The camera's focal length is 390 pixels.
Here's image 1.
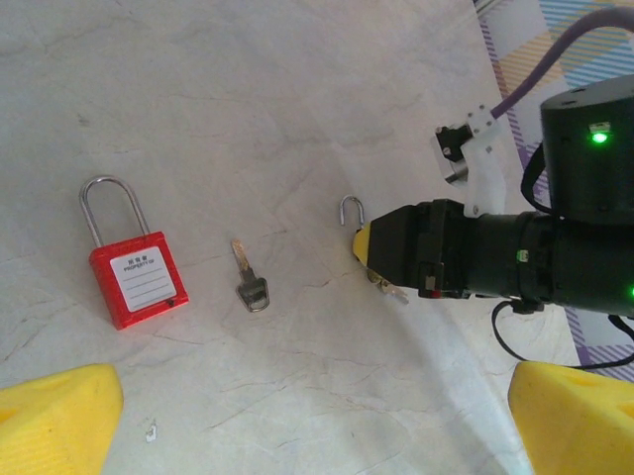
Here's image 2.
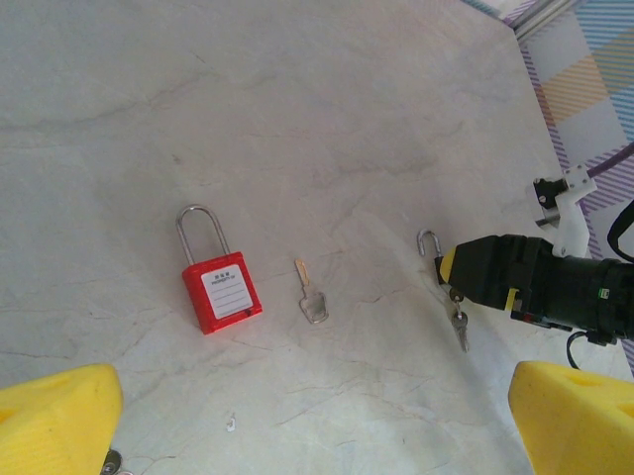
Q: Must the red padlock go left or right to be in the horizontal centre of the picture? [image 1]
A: Right.
